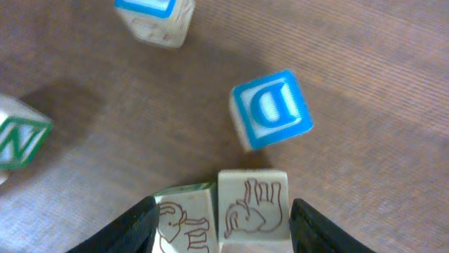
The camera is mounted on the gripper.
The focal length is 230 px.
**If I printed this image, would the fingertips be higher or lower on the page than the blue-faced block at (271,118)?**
Lower.

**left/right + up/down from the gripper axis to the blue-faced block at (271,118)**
0.9 inches right, then 1.2 inches up.

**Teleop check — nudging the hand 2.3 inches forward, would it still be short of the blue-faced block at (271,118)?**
No.

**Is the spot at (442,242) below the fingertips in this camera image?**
Yes.

